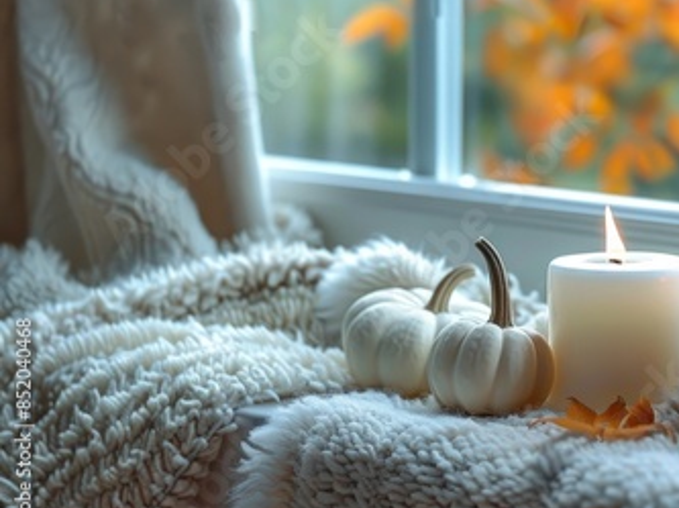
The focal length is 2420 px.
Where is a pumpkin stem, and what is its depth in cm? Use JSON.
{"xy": [496, 284], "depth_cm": 122.7}
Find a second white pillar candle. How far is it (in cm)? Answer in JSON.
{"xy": [618, 325], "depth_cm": 118.3}
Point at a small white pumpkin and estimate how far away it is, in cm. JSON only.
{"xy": [490, 356], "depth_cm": 119.5}
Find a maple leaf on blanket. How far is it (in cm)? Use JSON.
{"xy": [608, 421], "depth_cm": 114.7}
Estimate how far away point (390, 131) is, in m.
1.621
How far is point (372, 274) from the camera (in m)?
1.371
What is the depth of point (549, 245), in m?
1.439
